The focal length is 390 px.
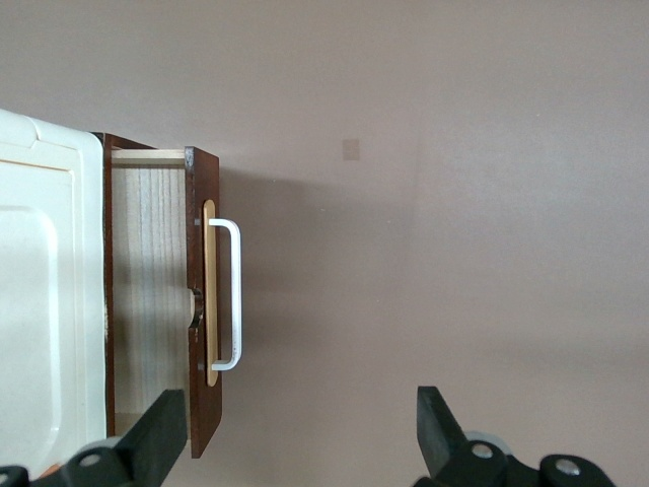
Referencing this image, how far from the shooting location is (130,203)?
40.7 centimetres

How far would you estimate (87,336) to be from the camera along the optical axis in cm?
36.5

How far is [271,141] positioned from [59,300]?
332 mm

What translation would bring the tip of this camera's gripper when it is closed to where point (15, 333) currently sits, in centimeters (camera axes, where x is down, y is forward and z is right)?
(1.0, 12.5, -21.8)

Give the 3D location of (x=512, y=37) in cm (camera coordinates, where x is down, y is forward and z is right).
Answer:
(-28.0, 51.6, 24.4)

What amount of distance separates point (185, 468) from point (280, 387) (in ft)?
0.705

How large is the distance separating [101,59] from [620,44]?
2.301 ft

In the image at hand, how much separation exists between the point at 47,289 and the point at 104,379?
0.125 m

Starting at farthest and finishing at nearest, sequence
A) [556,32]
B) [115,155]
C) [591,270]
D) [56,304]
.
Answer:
1. [591,270]
2. [556,32]
3. [115,155]
4. [56,304]

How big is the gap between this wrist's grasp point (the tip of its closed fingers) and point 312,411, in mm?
481

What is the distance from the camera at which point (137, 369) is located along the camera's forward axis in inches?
17.28

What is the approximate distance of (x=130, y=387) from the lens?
43.2 cm

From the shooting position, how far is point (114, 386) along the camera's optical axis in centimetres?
40.6

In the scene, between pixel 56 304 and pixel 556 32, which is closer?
pixel 56 304

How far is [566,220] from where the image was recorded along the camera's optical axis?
541mm

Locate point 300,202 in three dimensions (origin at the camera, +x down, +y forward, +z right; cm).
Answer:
(-6.6, 56.2, -3.8)

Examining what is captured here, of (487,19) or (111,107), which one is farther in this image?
(111,107)

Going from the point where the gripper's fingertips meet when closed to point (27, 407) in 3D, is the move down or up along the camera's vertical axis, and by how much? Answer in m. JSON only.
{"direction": "down", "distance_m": 0.070}

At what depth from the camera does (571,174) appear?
532mm

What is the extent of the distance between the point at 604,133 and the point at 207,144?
54.4 cm

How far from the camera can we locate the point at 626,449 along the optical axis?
577mm

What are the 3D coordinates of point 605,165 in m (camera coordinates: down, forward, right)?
(-0.112, 0.528, 0.376)

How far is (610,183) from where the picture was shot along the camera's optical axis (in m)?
0.530

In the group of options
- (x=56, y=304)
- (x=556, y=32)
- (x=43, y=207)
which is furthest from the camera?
(x=556, y=32)

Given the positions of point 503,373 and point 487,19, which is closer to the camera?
point 487,19

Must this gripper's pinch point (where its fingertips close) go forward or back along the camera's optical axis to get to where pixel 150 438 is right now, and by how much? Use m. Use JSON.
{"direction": "back", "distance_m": 0.046}

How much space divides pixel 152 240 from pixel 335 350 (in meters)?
0.304
